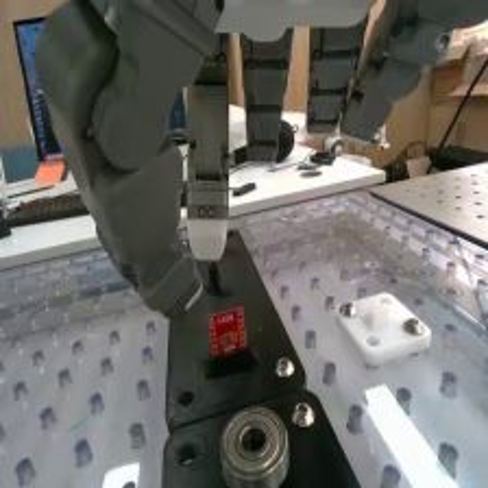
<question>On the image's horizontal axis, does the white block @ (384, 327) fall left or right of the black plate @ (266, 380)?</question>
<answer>right</answer>
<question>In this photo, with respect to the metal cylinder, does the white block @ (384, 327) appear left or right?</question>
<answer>right</answer>
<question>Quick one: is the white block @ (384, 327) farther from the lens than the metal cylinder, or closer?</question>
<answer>farther</answer>
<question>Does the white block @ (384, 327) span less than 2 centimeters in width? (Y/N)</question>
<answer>N</answer>
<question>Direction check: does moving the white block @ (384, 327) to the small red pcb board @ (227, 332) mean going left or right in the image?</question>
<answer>left</answer>
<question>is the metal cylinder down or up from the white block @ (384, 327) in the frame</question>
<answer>down</answer>
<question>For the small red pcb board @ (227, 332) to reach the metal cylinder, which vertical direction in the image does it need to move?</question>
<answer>down</answer>
